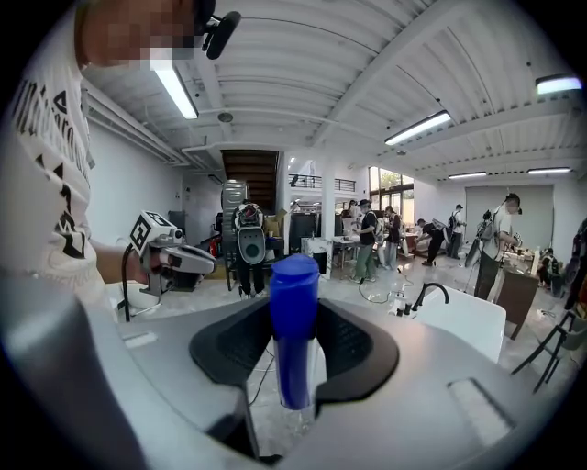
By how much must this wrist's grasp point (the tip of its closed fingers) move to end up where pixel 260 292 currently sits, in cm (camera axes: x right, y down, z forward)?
(-56.4, 85.9, 184.8)

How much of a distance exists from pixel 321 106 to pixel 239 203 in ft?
7.553

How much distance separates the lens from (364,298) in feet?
6.372

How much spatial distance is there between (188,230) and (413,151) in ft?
20.400

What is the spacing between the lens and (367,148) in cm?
284.2

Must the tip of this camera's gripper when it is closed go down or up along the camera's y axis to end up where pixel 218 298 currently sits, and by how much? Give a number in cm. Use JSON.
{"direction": "down", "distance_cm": 99.0}

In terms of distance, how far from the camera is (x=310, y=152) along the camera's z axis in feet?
9.350

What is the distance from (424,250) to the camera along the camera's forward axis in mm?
3804

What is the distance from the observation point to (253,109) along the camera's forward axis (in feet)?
4.799

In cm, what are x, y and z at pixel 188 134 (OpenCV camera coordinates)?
(-215.3, -192.1, 196.1)

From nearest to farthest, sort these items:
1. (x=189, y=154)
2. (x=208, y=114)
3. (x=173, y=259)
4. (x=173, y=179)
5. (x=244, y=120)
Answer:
(x=173, y=259) < (x=208, y=114) < (x=244, y=120) < (x=189, y=154) < (x=173, y=179)

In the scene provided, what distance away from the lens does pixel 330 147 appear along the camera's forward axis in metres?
2.823

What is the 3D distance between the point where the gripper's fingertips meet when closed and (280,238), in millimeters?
2278

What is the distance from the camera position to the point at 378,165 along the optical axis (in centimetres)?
333.5

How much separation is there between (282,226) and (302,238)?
0.503 metres

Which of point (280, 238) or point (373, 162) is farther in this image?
point (373, 162)

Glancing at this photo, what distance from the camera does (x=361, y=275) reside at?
2.468m

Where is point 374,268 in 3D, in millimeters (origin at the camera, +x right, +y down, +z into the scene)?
(1527, 726, 2503)

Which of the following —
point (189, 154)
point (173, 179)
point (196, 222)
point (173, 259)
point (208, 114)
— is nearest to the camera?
point (173, 259)

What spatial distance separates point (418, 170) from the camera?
11.804 ft

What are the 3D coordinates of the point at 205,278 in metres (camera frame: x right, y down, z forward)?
(-1.891, 0.959, 2.465)

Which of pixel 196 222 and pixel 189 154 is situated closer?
pixel 189 154

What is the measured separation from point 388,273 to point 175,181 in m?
5.771

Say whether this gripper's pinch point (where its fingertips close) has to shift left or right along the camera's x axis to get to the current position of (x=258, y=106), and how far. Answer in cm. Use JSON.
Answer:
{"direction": "left", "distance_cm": 60.3}

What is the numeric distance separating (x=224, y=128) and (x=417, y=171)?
18.448ft

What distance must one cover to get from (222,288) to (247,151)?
2937mm

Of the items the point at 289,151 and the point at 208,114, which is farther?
the point at 289,151
